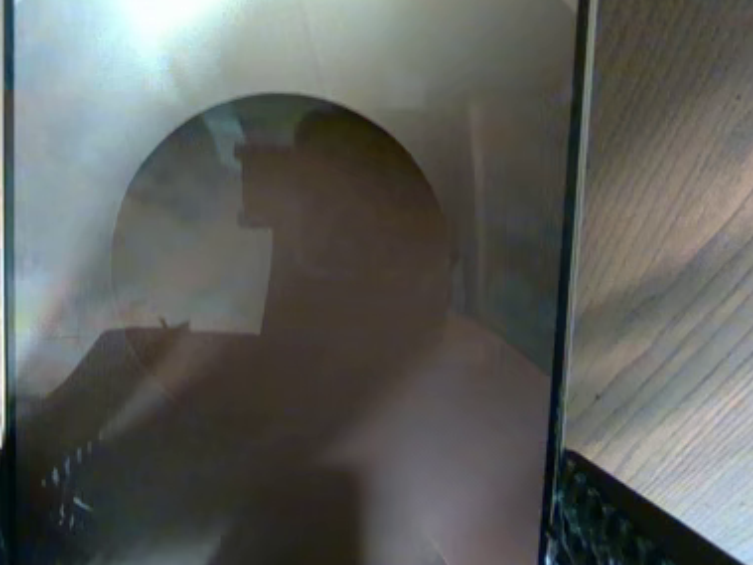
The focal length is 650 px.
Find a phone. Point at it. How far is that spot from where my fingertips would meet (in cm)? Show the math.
Where the fingertips would meet: at (283, 487), depth ≈ 9.5 cm
Phone: at (295, 74), depth ≈ 8.1 cm
Forward = object depth - fingertip depth = 8.1 - 9.5 = -1.4 cm
Right of the fingertips ≈ 0.2 cm
Down from the fingertips ≈ -5.7 cm
Straight-line distance = √(forward² + right² + down²) = √((-1.4)² + 0.2² + (-5.7)²) = 5.9 cm
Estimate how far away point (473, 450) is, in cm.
9.3
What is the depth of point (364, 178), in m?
0.085
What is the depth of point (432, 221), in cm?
8.6
